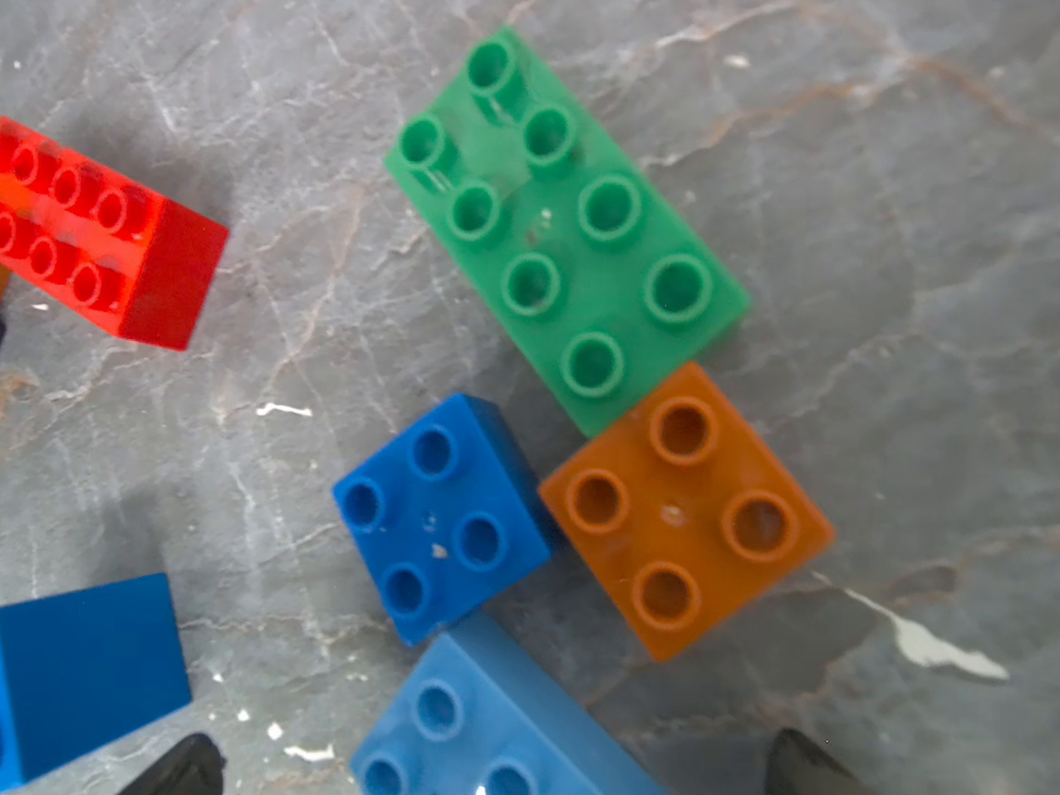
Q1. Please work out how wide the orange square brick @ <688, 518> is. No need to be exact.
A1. 32 mm

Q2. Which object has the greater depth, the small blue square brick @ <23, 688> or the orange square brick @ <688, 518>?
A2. the small blue square brick

